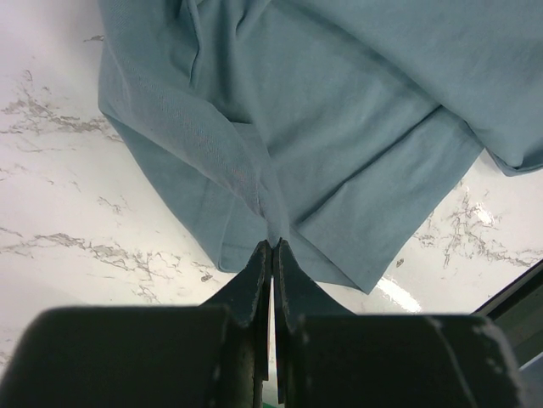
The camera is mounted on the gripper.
What's the distance from my viewpoint to pixel column 145, row 274?
[A] 0.403 m [B] 0.287 m

B

What's the distance from my viewpoint to pixel column 354, row 67?
[A] 0.241 m [B] 0.402 m

A

What's the distance from my viewpoint to pixel column 385, row 130?
[A] 1.015 m [B] 0.520 m [C] 0.137 m [D] 0.267 m

D

What's the distance from my viewpoint to pixel column 53, row 160?
[A] 0.130 m [B] 0.232 m

B

What's the distance from my viewpoint to pixel column 205, row 267?
[A] 0.294 m [B] 0.143 m

A

